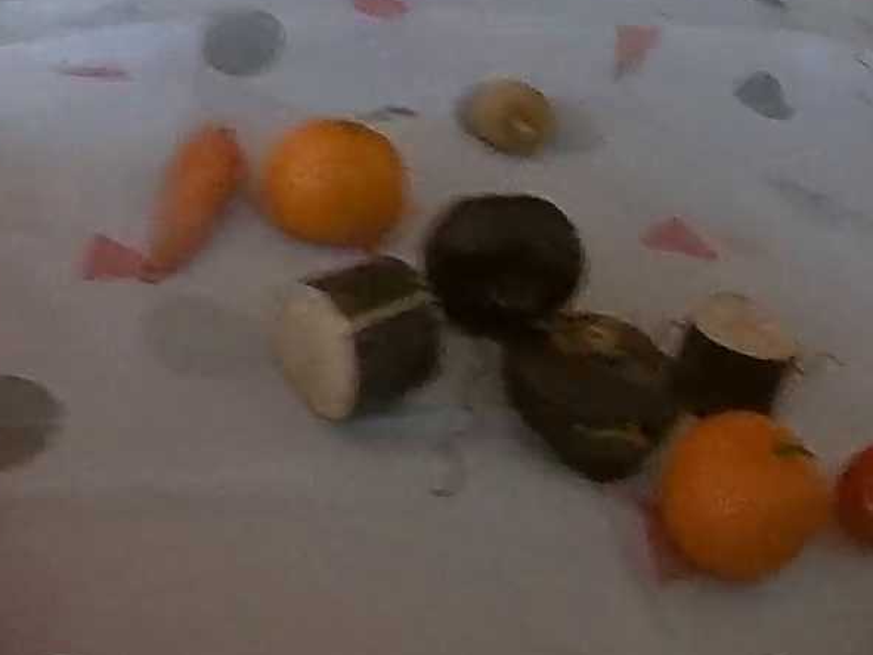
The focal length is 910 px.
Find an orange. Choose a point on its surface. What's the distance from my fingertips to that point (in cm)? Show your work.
Where the fingertips would meet: pixel (416, 649), depth ≈ 13.1 cm
Orange: pixel (740, 504), depth ≈ 19.2 cm
Forward = object depth - fingertip depth = 19.2 - 13.1 = 6.1 cm
Right of the fingertips ≈ 7.2 cm
Down from the fingertips ≈ -1.4 cm
Distance = √(forward² + right² + down²) = √(6.1² + 7.2² + (-1.4)²) = 9.5 cm
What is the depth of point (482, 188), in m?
0.299
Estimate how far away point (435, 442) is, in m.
0.221
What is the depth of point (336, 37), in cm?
32.0
